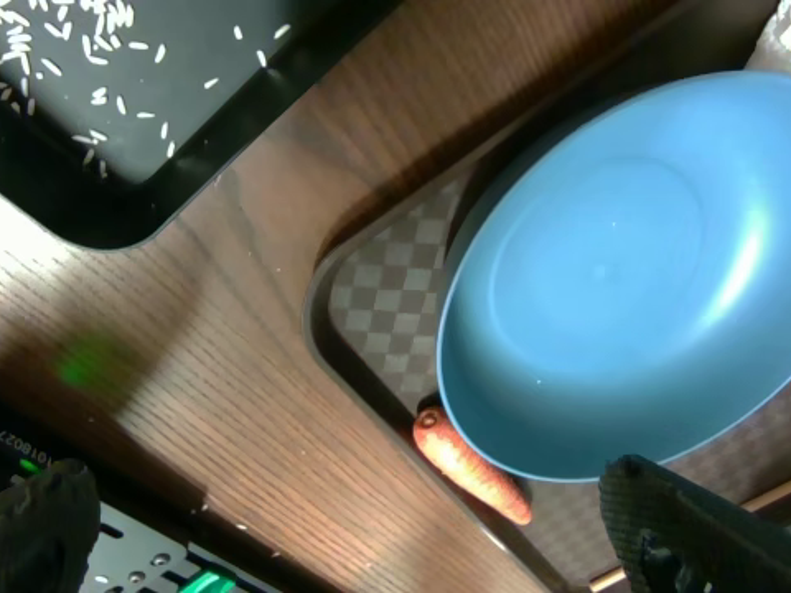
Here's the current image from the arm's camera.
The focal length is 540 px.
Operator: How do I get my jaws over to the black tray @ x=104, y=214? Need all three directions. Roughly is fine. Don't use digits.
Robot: nine centimetres left, then one centimetre up, then twelve centimetres forward
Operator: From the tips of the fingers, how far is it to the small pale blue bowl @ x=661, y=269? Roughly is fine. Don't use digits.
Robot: twenty-five centimetres
